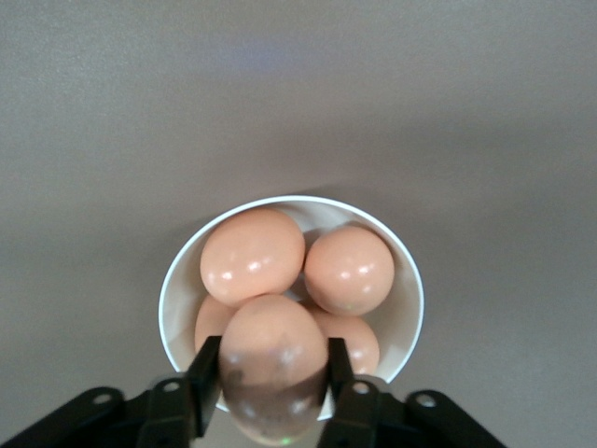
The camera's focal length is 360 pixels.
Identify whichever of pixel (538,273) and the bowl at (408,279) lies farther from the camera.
Pixel (538,273) is deeper.
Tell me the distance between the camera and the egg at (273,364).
12.7 centimeters.
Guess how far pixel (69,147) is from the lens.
It's roughly 17.3 centimeters from the lens.
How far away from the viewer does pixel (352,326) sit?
It's roughly 17.3 centimeters from the lens.
